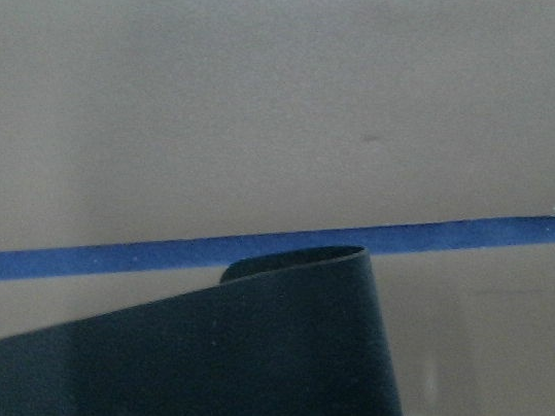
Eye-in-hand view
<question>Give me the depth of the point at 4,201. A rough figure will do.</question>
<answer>The camera is 17 cm from the point at 4,201.</answer>
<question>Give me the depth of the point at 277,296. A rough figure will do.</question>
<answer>The camera is 15 cm from the point at 277,296.</answer>
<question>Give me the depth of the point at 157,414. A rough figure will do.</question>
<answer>The camera is 15 cm from the point at 157,414.</answer>
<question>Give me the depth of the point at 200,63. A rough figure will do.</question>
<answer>The camera is 17 cm from the point at 200,63.</answer>
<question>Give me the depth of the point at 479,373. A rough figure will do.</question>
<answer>The camera is 17 cm from the point at 479,373.</answer>
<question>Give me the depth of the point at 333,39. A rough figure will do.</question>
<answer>The camera is 17 cm from the point at 333,39.</answer>
